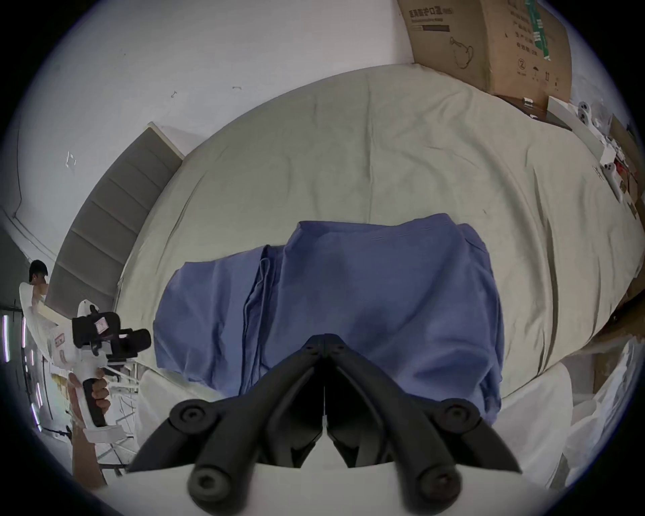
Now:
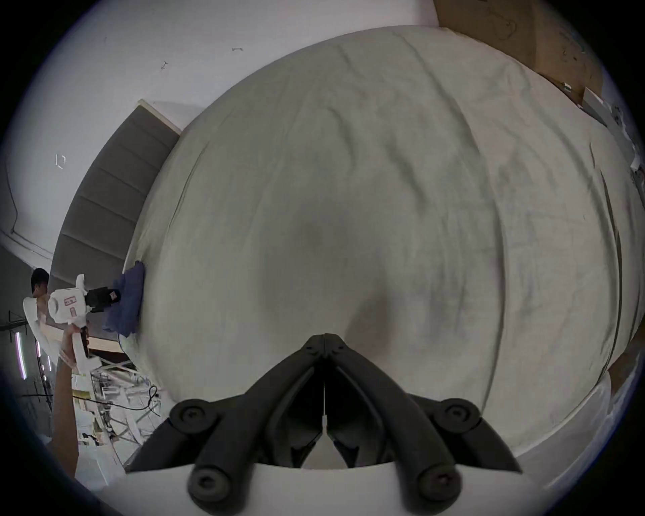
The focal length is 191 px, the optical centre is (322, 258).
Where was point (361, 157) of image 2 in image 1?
[292, 192]
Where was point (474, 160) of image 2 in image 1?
[365, 185]
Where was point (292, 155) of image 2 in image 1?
[255, 191]
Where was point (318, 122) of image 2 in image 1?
[276, 166]
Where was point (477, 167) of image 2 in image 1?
[366, 190]
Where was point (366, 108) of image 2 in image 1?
[308, 155]
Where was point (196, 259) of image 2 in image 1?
[186, 260]
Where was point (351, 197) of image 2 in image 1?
[280, 218]
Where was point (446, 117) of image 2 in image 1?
[359, 156]
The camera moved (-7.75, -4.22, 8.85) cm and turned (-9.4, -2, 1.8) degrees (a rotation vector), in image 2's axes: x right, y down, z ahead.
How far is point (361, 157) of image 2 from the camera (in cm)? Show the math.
Match in image 1: (292, 192)
Lens distortion: too large to triangulate
Estimated depth ≈ 16.7 cm
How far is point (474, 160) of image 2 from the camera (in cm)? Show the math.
Match in image 1: (365, 185)
Lens distortion: too large to triangulate
Estimated depth ≈ 12.1 cm
